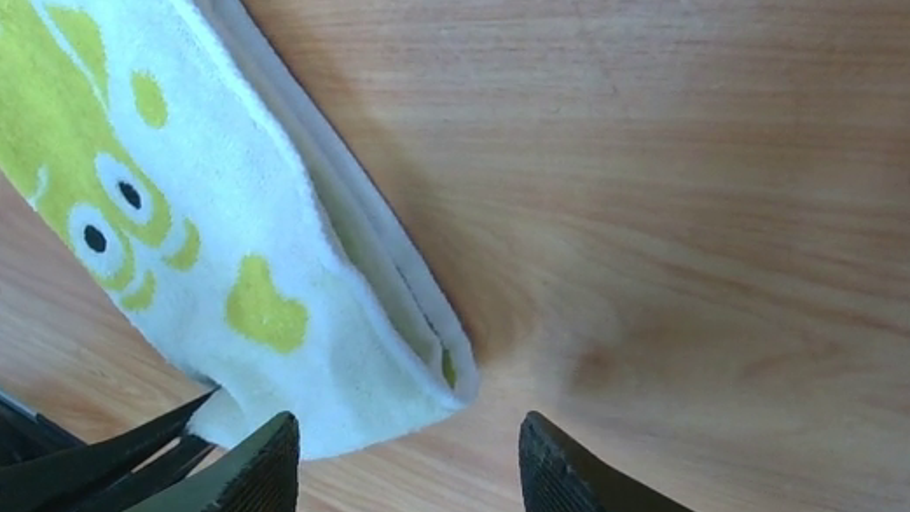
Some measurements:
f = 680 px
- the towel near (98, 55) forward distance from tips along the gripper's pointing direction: 74 millimetres
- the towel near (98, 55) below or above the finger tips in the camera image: Above
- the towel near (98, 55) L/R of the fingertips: Left
